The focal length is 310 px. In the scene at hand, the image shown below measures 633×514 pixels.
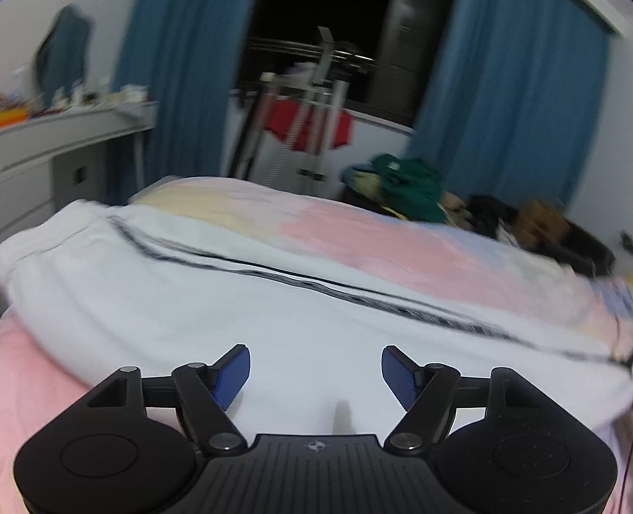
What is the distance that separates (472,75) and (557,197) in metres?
0.92

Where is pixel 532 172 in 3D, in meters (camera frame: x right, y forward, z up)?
(1.283, 1.452, 0.529)

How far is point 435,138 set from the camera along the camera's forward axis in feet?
4.65

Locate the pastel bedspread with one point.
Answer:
(380, 241)

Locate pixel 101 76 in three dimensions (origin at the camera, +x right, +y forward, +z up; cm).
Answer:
(-112.5, 111.4, 97.5)

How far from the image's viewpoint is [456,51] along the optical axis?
124.3 centimetres

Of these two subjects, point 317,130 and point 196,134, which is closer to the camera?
point 317,130

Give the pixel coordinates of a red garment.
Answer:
(310, 125)

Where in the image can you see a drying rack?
[310, 92]

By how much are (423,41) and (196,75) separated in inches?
51.45

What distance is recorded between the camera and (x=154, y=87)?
1.39m

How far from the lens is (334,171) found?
4.758 ft

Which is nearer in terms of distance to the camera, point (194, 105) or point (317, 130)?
point (317, 130)

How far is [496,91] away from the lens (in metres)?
1.32

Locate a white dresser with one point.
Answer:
(44, 154)

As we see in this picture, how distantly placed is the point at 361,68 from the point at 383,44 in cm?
54.3

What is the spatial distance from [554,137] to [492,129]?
48.9cm

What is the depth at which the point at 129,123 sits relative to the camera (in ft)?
3.71

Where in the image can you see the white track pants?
(214,303)

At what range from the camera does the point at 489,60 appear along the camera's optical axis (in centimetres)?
122.4

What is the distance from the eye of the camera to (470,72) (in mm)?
1314
